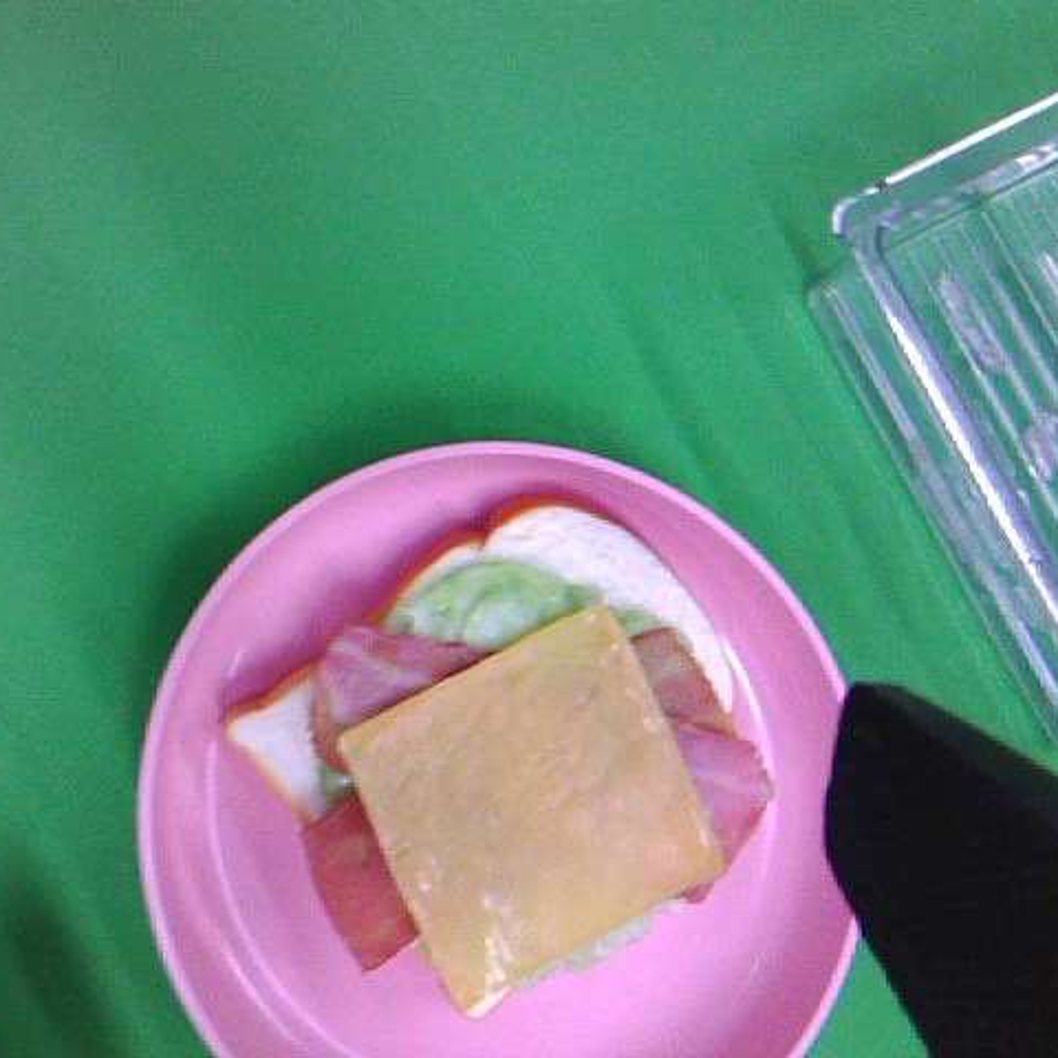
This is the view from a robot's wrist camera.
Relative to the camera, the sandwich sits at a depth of 301 millimetres.
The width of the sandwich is 135 millimetres.
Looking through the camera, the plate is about 325 millimetres away.
